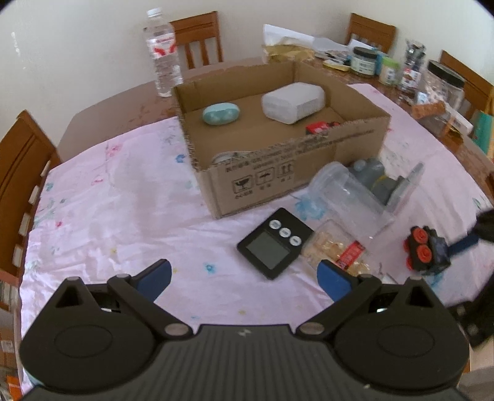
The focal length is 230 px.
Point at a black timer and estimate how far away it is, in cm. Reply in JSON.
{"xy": [275, 244], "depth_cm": 22.2}
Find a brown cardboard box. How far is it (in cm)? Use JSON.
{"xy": [285, 158], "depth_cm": 21.9}
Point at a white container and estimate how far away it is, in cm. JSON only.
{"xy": [297, 101], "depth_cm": 29.7}
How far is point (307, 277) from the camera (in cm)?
20.5
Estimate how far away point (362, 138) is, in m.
0.239
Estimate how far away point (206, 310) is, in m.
0.194
